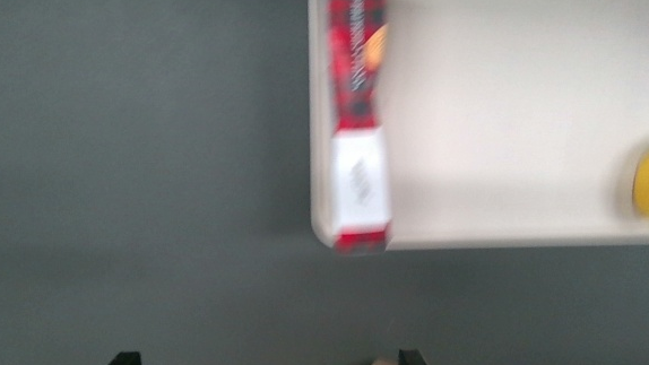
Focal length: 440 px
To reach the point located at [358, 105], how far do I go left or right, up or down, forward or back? right: 2 inches, then up: 4 inches, then forward: 7 inches
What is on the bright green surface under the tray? The surface is dark grey, not green; a pale tray sits on it.
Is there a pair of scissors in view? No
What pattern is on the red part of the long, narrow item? A red and black check
